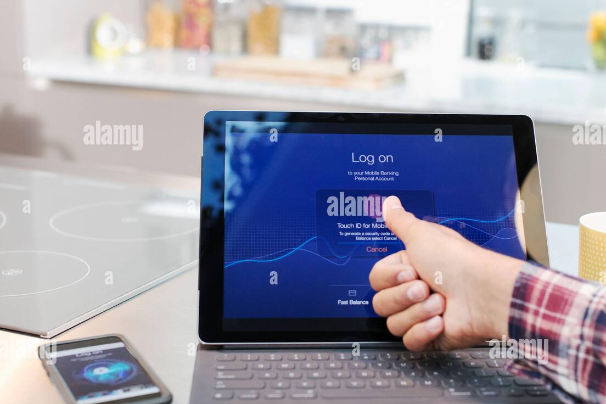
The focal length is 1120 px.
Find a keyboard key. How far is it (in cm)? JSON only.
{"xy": [382, 393], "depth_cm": 88.7}
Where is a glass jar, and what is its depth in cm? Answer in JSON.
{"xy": [196, 13], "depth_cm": 294.2}
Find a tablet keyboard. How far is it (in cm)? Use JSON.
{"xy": [359, 383], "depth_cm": 89.8}
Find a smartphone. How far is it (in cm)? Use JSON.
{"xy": [104, 379], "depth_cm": 88.1}
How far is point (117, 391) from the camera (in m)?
0.863
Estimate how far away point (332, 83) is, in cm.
245.0
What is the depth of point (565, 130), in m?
2.205
